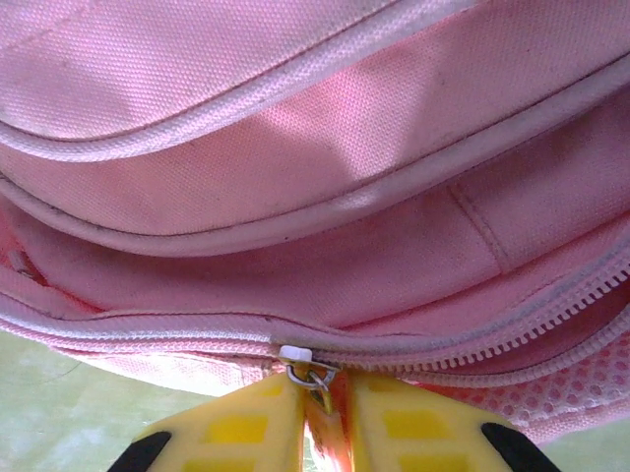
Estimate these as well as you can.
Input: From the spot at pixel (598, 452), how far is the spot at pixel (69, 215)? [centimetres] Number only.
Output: 19.0
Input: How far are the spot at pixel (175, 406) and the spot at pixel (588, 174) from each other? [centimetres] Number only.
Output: 15.2
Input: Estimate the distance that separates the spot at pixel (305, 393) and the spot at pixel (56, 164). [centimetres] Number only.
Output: 8.2
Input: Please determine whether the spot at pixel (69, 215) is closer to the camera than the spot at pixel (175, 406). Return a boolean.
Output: true
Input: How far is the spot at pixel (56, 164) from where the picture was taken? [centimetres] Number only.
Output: 9.5
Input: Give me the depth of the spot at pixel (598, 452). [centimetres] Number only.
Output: 13.6
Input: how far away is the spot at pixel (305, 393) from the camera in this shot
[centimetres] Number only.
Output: 8.4
